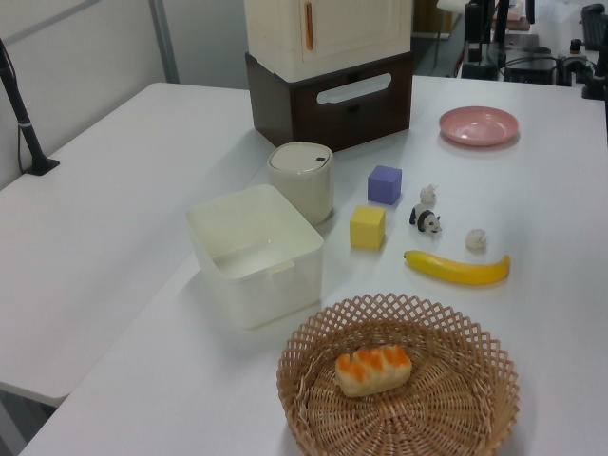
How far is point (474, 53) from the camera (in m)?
1.001
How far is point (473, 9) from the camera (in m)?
0.947
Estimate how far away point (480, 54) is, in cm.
100.5
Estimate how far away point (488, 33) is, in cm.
106.9
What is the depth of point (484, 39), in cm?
107.8
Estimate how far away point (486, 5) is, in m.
0.980
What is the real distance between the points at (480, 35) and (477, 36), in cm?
0.5
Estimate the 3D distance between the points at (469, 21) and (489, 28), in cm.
12.6
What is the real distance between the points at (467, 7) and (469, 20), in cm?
2.1
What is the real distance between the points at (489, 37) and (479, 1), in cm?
12.0
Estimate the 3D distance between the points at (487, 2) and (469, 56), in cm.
9.1
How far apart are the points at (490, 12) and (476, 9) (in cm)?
10.5
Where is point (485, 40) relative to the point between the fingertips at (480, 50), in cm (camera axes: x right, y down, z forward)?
1.9, -2.8, 2.7
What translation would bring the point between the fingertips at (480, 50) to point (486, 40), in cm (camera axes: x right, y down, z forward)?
2.0, -2.8, 2.7
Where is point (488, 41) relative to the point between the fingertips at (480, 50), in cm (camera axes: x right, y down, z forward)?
2.4, -2.6, 2.6
